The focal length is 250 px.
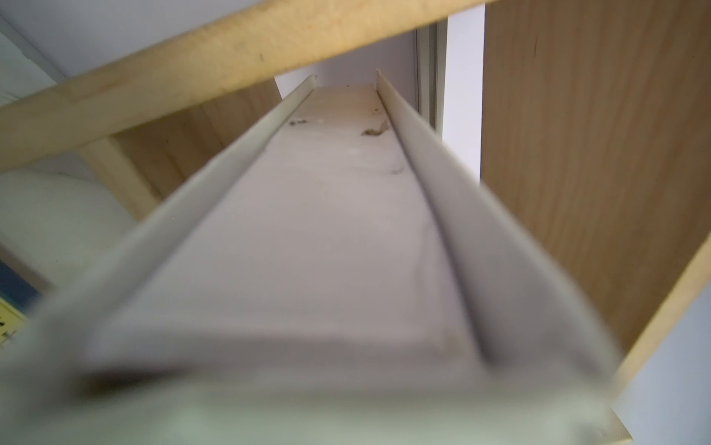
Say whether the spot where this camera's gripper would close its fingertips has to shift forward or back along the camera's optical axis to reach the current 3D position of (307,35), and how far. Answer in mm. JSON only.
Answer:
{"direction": "back", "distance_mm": 28}

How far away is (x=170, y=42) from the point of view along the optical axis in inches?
2.66

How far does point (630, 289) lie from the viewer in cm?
14.3

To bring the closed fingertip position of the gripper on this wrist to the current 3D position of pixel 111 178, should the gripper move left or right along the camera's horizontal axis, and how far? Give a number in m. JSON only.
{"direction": "left", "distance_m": 0.081}

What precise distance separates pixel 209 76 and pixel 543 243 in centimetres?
25.7

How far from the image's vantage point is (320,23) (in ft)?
0.212

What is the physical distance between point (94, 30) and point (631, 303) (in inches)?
19.48

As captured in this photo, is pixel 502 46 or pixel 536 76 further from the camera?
pixel 502 46

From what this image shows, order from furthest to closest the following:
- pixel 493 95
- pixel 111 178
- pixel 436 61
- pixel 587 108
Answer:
1. pixel 436 61
2. pixel 493 95
3. pixel 587 108
4. pixel 111 178

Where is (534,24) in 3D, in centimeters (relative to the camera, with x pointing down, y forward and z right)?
(-12.7, 17.4, 13.0)

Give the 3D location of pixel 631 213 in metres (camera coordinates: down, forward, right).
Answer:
(-0.003, 0.132, 0.150)

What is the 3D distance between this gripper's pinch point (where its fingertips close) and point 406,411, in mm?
74

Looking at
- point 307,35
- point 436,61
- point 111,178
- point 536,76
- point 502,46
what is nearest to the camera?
point 307,35

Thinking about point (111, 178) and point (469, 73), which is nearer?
point (111, 178)

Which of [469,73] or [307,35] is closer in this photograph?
[307,35]

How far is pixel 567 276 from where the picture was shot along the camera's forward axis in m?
0.193

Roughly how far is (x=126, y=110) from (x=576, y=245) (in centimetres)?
25.4

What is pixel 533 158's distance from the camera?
0.203m

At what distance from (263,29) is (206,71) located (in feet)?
0.065

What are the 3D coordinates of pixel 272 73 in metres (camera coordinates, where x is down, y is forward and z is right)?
(-0.039, 0.071, -0.022)

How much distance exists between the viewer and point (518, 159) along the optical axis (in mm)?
225

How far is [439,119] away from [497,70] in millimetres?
110

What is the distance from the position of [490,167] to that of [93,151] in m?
0.315

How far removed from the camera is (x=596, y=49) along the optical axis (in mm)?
131

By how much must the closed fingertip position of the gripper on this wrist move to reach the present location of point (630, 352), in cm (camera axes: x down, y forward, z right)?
(2.4, 5.7, 17.2)

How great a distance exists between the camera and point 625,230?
0.450 feet

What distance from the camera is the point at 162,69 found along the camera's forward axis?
0.070 metres
